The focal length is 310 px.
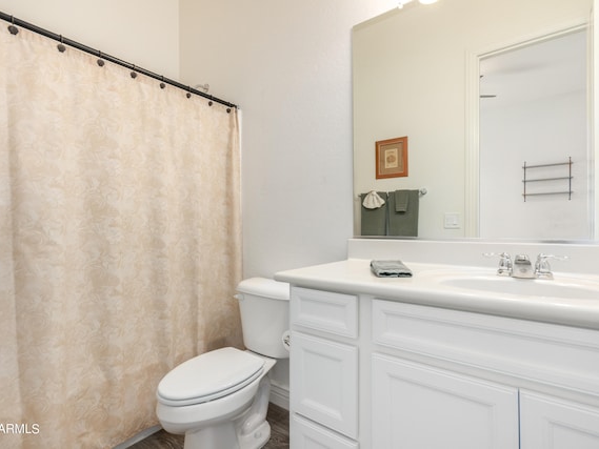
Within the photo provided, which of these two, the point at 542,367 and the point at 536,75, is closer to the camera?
the point at 542,367

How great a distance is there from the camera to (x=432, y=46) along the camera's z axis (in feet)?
4.23

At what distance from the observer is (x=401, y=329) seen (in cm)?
85

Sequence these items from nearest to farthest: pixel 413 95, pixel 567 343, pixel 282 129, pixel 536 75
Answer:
pixel 567 343 < pixel 536 75 < pixel 413 95 < pixel 282 129

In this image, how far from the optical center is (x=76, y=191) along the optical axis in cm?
128

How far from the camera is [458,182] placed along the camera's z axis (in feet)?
4.09

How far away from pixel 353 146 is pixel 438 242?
59 centimetres

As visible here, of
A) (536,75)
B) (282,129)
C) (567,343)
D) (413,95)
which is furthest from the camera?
(282,129)

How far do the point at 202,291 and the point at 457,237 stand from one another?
1338mm

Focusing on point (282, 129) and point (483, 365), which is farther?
point (282, 129)

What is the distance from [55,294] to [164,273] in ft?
1.49

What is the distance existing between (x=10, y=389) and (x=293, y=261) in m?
1.23

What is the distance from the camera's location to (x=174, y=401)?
1119 mm

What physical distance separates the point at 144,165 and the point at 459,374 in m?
1.53

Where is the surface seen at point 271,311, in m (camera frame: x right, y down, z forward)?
(-0.14, 0.42, 1.49)

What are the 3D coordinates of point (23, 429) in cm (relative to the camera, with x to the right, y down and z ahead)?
(-102, 76, 114)

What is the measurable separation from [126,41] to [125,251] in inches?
55.7

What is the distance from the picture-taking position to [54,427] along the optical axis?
1200mm

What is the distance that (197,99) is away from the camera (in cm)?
175

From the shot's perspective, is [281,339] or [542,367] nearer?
[542,367]

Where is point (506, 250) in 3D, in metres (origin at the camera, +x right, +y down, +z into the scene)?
(0.76, 0.10, 1.12)

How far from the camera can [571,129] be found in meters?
1.04

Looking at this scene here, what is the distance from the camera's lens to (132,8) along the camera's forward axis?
1.97 meters
